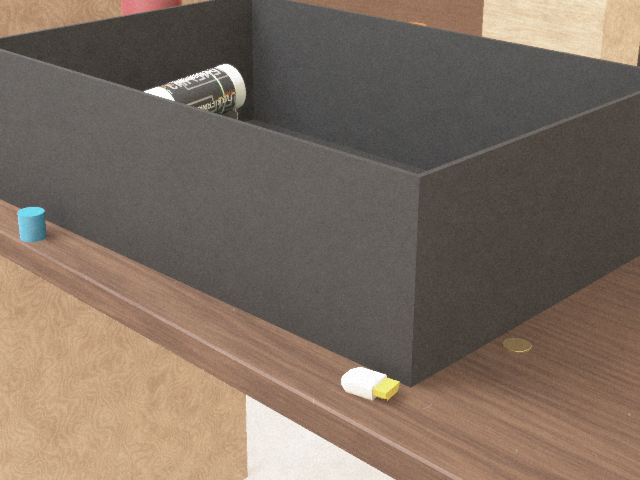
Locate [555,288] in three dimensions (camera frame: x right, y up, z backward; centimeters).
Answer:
(20.6, -4.3, -97.5)

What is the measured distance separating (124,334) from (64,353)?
10.9cm

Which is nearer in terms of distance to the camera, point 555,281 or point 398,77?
point 555,281

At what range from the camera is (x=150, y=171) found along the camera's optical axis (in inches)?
39.62

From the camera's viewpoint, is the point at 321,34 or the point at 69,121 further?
the point at 321,34

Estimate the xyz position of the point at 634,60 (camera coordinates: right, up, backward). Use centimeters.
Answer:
(90.4, 51.6, -320.1)

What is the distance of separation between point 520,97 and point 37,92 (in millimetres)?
499

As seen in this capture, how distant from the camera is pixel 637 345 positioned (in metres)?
0.91

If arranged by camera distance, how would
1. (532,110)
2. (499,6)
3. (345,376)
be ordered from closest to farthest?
(345,376) < (532,110) < (499,6)

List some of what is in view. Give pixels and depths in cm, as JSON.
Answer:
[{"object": "plug", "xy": [369, 384], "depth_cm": 82.8}]

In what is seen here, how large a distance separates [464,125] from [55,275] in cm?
47.9

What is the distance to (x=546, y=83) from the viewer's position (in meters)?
1.16

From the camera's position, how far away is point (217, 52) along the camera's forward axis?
1410 millimetres

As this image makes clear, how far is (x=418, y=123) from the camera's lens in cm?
129.1

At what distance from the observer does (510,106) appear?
1194mm

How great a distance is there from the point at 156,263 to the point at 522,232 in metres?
0.35

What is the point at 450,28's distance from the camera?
434.7 centimetres

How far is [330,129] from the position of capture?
1394 millimetres
